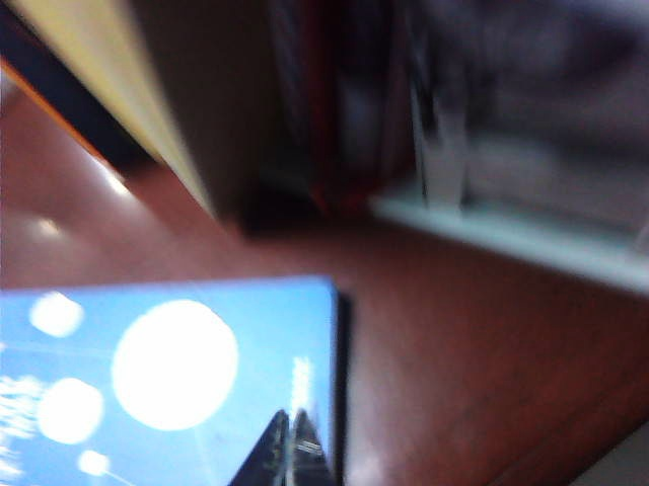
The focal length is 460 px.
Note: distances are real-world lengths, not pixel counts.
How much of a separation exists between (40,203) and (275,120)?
19.4 centimetres

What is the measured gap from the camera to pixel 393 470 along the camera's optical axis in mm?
204

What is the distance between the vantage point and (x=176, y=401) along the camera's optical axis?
0.23 meters

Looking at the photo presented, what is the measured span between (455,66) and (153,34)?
96mm

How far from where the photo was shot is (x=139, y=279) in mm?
280

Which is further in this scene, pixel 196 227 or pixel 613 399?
pixel 196 227

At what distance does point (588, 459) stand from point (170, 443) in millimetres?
185

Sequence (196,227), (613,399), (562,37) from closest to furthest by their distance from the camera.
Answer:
(562,37), (613,399), (196,227)

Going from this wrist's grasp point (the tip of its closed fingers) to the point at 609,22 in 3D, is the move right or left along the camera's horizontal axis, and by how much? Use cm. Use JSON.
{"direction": "right", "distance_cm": 8.0}

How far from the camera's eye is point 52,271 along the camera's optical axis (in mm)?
298

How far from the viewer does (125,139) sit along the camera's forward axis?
0.991 feet

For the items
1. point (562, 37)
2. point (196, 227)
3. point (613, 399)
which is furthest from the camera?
point (196, 227)

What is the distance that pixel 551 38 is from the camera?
122mm

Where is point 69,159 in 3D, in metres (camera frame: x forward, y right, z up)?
(0.345, -0.194, 0.061)

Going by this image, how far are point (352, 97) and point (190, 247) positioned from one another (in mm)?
139

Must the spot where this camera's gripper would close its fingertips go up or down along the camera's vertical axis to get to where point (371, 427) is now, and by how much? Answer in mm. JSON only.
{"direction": "down", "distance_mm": 49}

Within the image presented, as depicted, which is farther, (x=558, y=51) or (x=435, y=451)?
(x=435, y=451)

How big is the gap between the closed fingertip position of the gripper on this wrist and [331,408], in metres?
0.12

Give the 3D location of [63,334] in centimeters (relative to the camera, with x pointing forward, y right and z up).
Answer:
(26.2, -15.1, -5.3)

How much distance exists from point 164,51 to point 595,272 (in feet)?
0.69

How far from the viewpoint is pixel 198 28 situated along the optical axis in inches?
6.23

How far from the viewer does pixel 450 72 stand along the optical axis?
0.16 meters

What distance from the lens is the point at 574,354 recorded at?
21.1 cm

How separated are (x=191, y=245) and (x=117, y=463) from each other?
4.80 inches

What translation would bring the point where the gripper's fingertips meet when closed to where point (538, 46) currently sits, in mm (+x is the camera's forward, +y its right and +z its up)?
(29, 65, 90)

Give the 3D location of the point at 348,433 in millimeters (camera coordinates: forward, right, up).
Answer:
(215, 8, -89)
